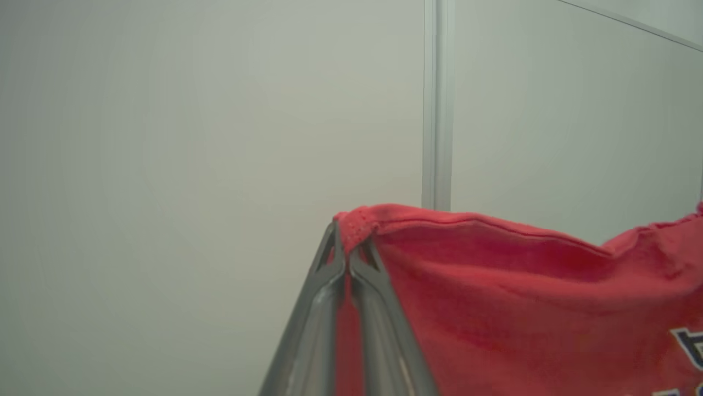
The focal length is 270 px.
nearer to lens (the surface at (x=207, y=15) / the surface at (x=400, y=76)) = surface at (x=207, y=15)
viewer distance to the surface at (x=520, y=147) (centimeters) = 52.9
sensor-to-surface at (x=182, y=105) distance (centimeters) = 36.8
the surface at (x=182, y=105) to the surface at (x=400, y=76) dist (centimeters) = 34.3
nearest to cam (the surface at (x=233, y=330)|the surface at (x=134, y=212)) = surface at (x=134, y=212)
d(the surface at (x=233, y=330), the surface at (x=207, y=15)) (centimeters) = 47.0
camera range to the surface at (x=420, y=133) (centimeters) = 48.3
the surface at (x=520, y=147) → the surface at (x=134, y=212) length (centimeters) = 67.5
